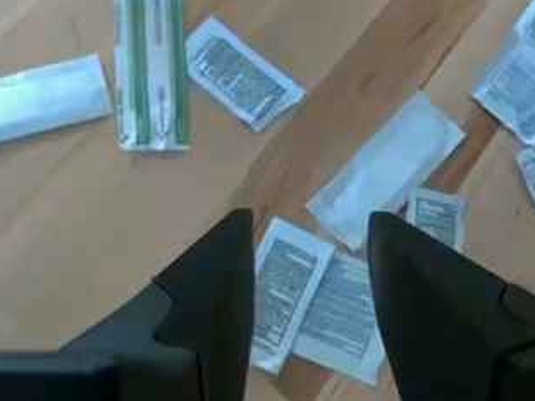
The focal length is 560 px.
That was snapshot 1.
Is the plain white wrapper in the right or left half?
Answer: Right.
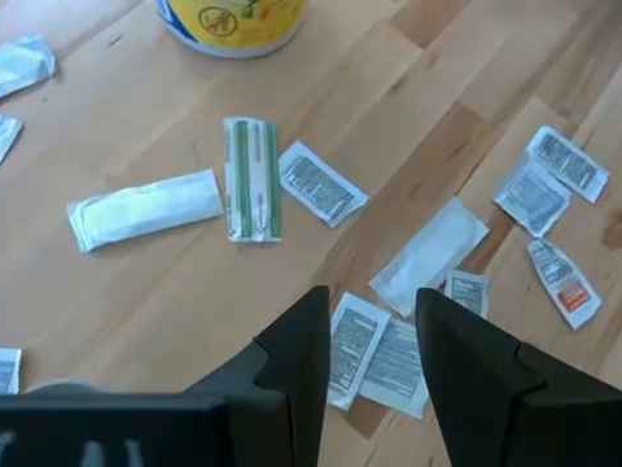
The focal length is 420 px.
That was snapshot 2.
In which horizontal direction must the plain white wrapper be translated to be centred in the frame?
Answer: Left.
